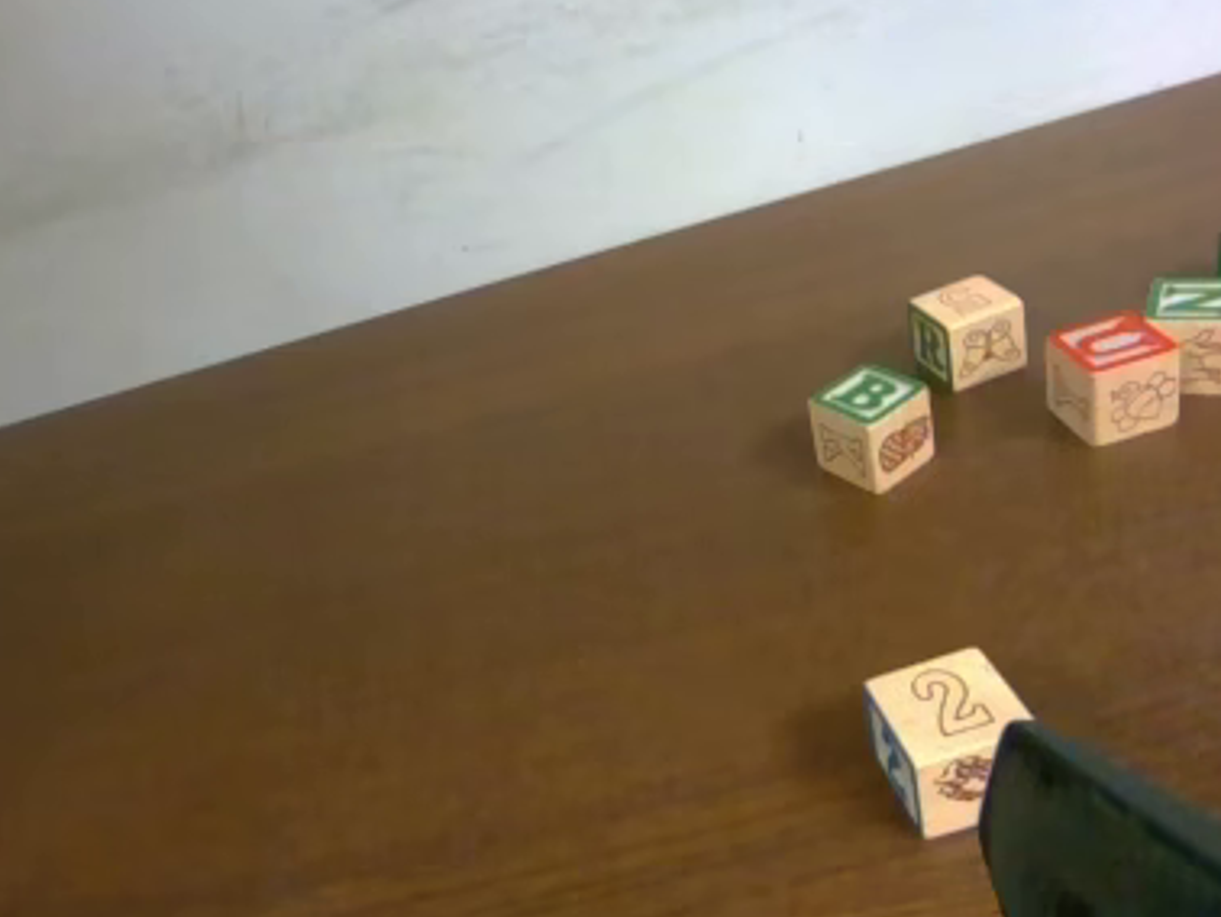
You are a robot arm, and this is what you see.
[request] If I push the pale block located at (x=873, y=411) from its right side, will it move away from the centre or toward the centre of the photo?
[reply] toward the centre
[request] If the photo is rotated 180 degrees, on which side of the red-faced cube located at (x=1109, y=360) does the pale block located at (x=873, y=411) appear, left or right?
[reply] right
